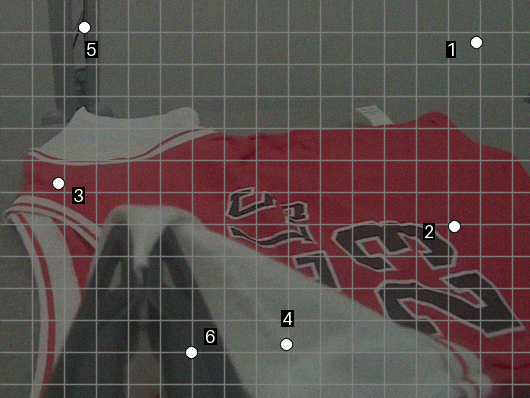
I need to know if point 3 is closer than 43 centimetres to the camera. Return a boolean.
true
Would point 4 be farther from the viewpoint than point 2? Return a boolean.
false
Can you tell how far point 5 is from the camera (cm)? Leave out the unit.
57.7
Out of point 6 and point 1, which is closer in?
point 6
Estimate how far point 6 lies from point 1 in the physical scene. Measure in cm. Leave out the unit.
99.3
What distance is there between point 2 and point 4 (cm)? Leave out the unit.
26.0
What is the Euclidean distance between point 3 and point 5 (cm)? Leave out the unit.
40.3
